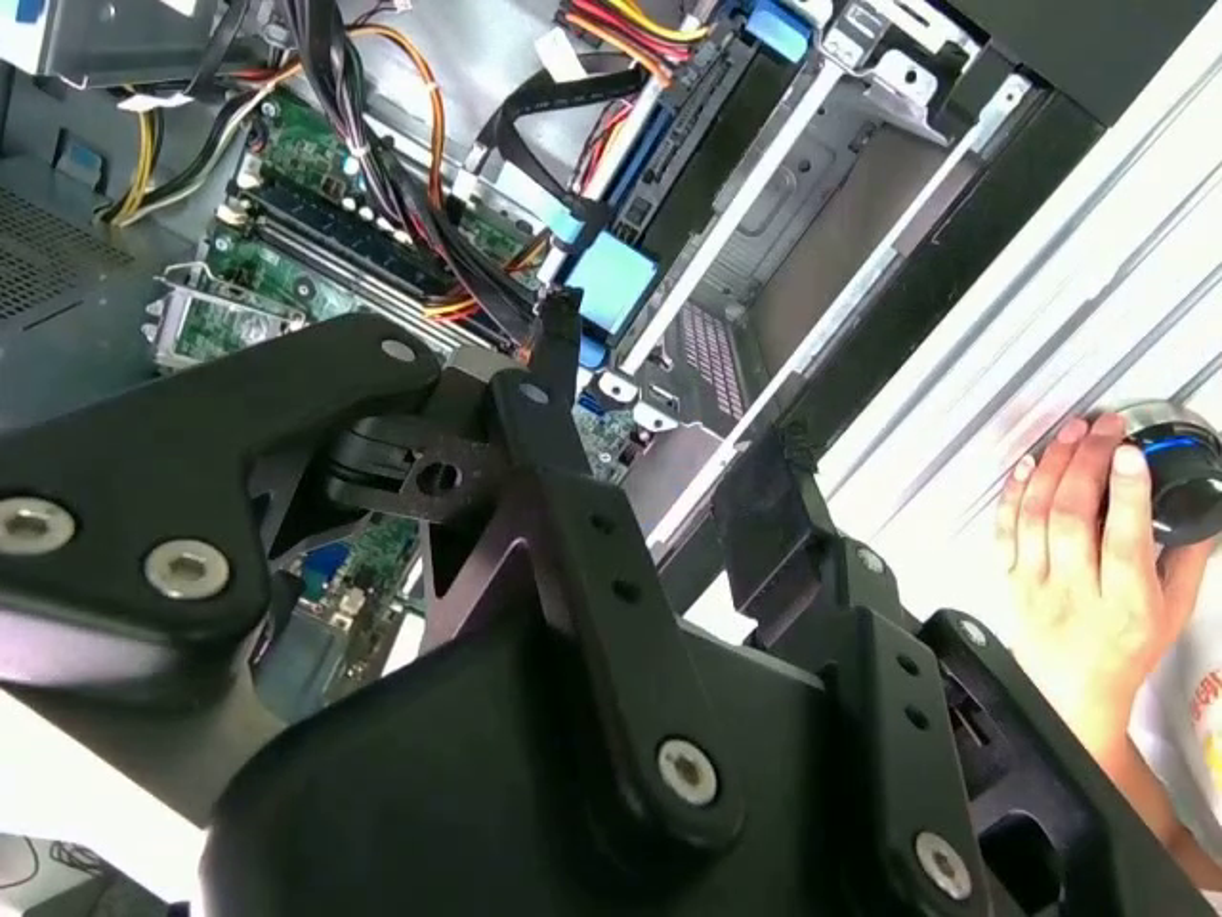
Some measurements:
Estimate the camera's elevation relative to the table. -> 384 millimetres
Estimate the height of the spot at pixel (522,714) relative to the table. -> 335 millimetres
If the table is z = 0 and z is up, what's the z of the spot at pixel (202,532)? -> 329 millimetres
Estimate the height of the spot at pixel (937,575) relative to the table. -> 0 millimetres
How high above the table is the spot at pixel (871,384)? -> 172 millimetres
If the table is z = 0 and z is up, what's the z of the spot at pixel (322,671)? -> 79 millimetres
